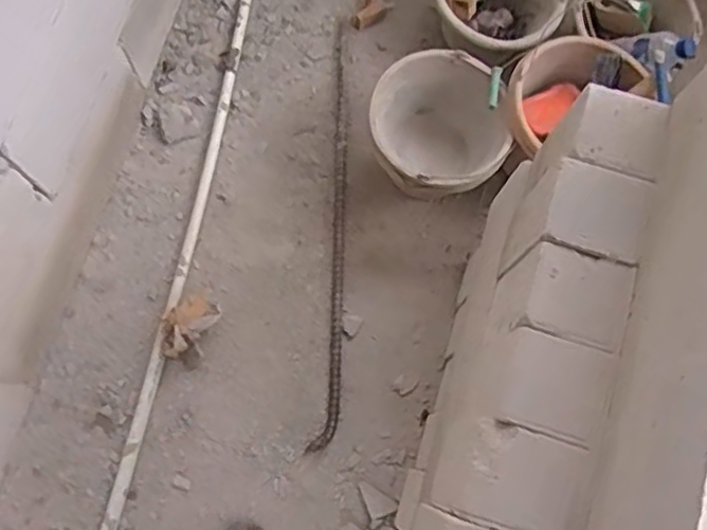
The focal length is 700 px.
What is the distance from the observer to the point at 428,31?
1.440 m

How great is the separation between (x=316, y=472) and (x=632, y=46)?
966 millimetres

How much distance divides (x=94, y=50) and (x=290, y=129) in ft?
1.349

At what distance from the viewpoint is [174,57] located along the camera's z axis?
4.699ft

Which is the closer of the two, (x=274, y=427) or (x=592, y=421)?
(x=592, y=421)

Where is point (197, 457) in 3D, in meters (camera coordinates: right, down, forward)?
(-0.279, 0.345, 1.259)

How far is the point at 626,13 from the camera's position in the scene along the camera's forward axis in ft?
4.398

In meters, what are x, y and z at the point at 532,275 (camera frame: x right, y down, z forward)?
(0.190, 0.011, 0.742)

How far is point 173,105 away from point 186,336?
47.8 cm

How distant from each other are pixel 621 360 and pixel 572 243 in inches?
5.08

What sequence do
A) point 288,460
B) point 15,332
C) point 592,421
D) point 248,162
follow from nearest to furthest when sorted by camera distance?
point 592,421 < point 15,332 < point 288,460 < point 248,162

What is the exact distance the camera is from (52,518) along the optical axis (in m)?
1.214

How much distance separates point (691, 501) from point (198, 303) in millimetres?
938

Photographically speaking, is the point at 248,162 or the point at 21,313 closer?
the point at 21,313

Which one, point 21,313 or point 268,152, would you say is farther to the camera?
point 268,152

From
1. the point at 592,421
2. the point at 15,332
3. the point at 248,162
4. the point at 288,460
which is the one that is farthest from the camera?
the point at 248,162

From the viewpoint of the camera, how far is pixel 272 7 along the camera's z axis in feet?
4.776

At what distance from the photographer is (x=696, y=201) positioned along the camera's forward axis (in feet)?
2.104

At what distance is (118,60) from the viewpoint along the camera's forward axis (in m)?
1.224

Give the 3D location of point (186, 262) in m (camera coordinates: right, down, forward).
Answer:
(-0.317, -0.004, 1.331)

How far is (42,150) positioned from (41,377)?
0.447 meters

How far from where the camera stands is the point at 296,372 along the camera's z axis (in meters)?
1.300

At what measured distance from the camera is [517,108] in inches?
46.76
